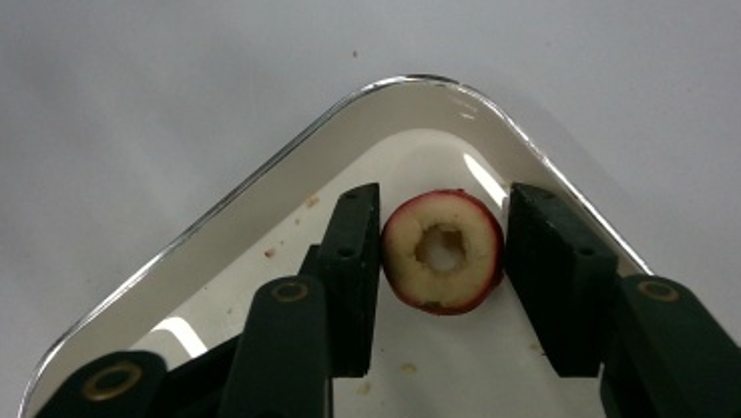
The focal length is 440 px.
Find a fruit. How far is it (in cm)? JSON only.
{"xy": [440, 238], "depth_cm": 8.7}
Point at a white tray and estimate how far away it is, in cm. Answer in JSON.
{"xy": [418, 135], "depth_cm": 12.2}
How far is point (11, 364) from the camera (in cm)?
13.3
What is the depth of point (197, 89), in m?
0.138
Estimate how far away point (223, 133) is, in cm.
13.4
